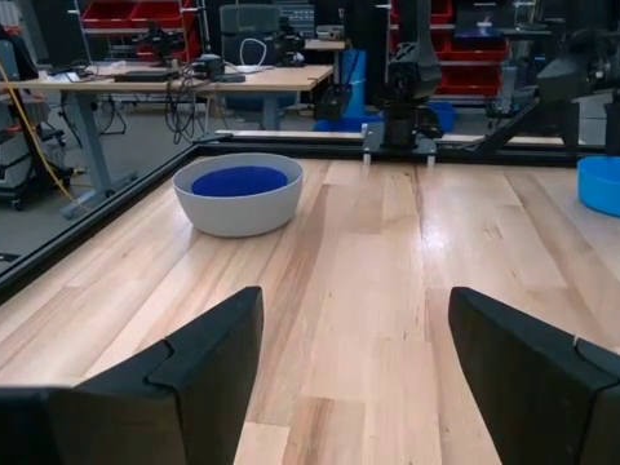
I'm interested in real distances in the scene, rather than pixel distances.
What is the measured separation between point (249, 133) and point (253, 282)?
1.727ft

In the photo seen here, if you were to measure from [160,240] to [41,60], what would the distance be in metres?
2.698

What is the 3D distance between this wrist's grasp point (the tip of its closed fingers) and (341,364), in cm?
22.3

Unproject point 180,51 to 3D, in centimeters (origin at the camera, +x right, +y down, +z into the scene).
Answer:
(-92.4, -129.4, 300.4)

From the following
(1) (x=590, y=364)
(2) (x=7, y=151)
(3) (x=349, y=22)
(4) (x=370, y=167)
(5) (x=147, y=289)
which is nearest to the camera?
(1) (x=590, y=364)

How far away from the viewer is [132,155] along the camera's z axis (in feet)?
11.804

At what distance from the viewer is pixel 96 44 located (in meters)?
3.556

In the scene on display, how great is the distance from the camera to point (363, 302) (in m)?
0.382

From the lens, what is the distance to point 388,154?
725 mm

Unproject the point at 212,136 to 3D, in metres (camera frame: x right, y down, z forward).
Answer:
(-0.194, -0.192, 0.843)

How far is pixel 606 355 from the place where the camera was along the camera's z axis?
0.066 meters

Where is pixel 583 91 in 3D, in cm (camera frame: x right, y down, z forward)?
(31.0, -16.0, 46.3)

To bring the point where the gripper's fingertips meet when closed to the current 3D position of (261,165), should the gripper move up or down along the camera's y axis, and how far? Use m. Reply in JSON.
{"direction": "up", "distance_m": 0.114}

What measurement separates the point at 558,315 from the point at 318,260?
0.763 feet

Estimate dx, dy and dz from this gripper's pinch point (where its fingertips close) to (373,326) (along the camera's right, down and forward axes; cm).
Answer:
(4.2, 6.0, 24.5)

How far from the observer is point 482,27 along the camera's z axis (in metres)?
4.092

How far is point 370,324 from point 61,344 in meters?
0.259

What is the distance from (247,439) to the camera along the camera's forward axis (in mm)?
264

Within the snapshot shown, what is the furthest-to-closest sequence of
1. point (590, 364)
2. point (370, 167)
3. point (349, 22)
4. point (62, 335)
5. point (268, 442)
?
point (349, 22)
point (370, 167)
point (62, 335)
point (268, 442)
point (590, 364)

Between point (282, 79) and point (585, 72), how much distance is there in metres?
1.955

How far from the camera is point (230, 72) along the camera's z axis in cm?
241.3

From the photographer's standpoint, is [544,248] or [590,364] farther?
[544,248]

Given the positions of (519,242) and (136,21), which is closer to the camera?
(519,242)

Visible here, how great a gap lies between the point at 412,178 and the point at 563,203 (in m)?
0.214

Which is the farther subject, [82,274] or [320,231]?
[320,231]

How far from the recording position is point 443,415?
0.896 feet

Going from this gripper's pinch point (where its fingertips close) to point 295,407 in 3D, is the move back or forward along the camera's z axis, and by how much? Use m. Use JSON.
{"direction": "forward", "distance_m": 0.175}
